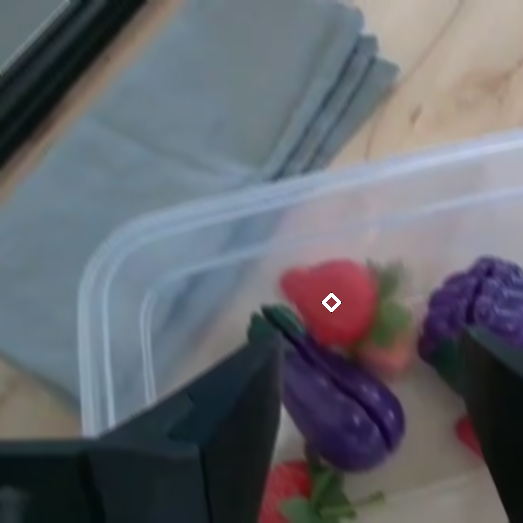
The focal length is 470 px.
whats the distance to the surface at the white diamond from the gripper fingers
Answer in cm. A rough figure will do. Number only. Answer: 7
